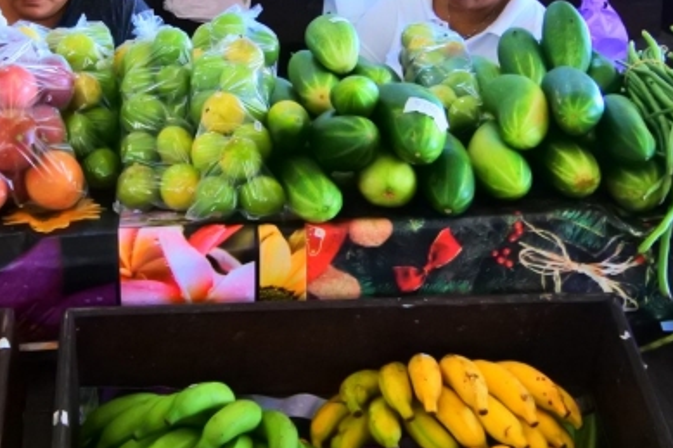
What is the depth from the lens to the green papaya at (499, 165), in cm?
169.2
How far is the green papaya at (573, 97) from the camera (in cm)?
168.9
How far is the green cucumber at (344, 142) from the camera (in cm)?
165.6
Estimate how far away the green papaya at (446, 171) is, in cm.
166.8
